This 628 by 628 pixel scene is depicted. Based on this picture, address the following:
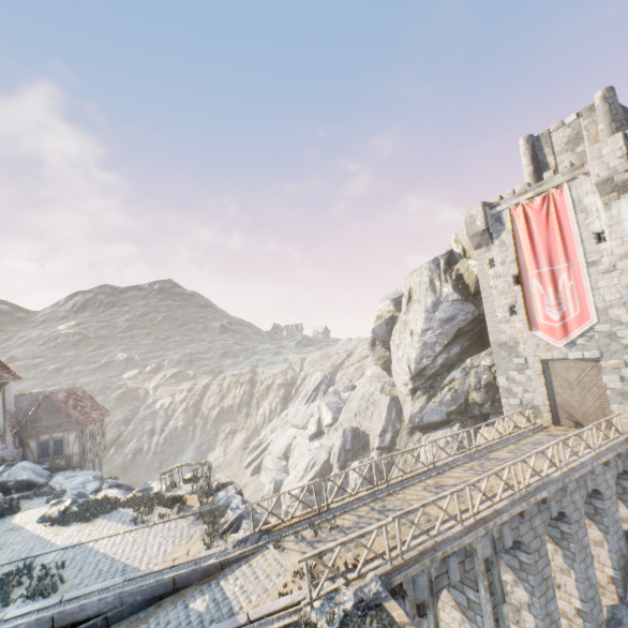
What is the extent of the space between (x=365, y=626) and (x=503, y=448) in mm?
13293

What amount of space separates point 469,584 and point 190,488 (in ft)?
38.9

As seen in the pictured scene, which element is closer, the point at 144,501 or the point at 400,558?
the point at 400,558

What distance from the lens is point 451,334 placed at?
26891 mm

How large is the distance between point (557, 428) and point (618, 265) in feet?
31.2

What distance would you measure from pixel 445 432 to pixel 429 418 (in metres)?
1.58

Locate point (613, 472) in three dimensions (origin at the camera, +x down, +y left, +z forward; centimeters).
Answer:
(751, -1414, 1603)

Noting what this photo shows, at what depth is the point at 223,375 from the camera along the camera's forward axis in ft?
233

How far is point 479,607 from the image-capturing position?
10.8m

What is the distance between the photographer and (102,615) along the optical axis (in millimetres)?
9856

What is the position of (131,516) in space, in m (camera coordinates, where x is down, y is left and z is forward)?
(9.30, 8.37, 15.51)

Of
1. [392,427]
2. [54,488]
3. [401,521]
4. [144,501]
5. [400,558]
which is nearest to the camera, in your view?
[400,558]

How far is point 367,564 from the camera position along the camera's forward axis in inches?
379

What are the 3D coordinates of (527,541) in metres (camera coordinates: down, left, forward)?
(8.37, -7.83, 12.38)

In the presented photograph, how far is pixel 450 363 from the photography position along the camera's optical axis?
2721 centimetres

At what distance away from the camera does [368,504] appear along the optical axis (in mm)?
13370

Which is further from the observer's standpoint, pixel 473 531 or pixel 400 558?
pixel 473 531

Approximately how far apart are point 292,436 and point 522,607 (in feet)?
107

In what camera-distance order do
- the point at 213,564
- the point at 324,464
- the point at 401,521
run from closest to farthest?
the point at 213,564
the point at 401,521
the point at 324,464

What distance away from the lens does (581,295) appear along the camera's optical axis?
18.7 meters

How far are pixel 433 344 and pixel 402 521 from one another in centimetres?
1787

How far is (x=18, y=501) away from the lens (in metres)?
19.2

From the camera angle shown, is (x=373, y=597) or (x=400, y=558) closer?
(x=373, y=597)
